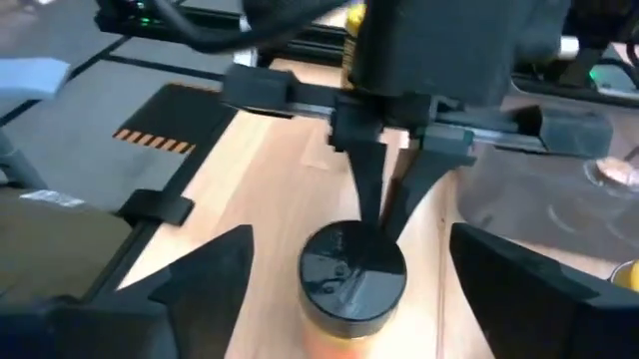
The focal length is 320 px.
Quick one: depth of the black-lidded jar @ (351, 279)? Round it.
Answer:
Approximately 0.13 m.
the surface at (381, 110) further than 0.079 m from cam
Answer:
Yep.
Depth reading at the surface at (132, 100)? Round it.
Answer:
Approximately 1.72 m.
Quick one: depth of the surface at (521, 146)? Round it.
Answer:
Approximately 0.16 m.
